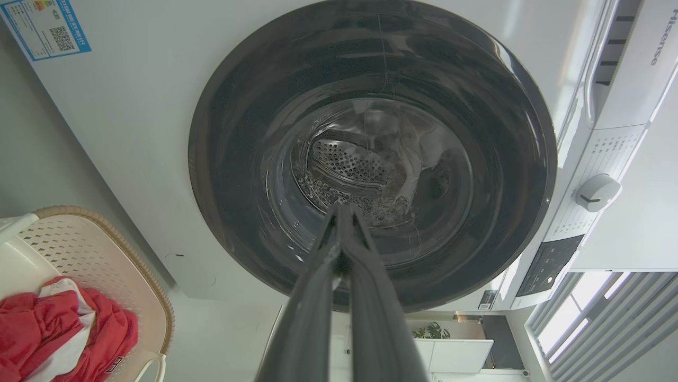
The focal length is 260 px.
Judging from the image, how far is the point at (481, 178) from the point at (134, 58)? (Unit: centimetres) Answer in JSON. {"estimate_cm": 47}
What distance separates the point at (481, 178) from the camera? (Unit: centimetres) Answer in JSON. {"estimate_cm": 34}
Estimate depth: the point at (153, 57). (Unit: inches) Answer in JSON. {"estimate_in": 12}
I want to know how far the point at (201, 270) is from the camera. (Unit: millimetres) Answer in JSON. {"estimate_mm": 558}
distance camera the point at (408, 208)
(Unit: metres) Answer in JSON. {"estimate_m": 0.43}
